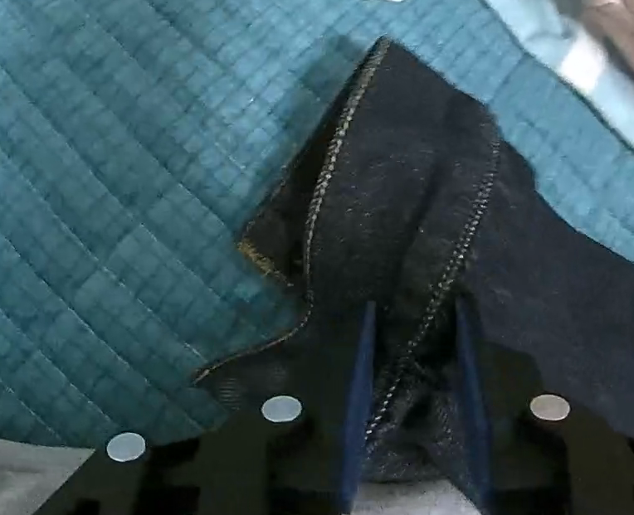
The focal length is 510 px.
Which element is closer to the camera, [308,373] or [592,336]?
[308,373]

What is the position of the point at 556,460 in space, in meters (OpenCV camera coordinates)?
(0.035, 0.033, 0.068)

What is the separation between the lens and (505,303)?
0.169 metres

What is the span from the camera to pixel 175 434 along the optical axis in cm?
16.3

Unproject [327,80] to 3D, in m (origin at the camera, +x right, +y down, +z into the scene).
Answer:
(0.003, -0.068, 0.191)

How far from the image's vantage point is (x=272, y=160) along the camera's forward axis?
0.599 feet

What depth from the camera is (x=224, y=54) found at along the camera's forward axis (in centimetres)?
18.3

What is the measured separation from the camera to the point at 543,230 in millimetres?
184

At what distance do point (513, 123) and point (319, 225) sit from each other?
0.403 ft

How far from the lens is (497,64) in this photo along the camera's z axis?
0.210 meters

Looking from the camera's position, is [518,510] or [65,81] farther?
[65,81]

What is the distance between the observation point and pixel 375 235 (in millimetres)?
133

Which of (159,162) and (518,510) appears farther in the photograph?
(159,162)

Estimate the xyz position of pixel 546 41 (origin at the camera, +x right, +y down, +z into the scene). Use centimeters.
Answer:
(11.1, -10.5, 21.6)

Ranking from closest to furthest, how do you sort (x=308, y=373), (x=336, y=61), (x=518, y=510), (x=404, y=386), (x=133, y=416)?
(x=518, y=510) → (x=308, y=373) → (x=404, y=386) → (x=133, y=416) → (x=336, y=61)

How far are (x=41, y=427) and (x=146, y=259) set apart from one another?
0.073 metres

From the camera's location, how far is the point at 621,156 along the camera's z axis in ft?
0.722

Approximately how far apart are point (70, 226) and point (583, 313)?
19.5 centimetres

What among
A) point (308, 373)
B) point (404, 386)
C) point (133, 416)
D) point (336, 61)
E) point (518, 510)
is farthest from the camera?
point (336, 61)

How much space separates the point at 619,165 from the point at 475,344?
7.05 inches

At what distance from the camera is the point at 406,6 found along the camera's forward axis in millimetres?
203

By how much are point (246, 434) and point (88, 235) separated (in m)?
0.117

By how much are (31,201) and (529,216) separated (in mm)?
185
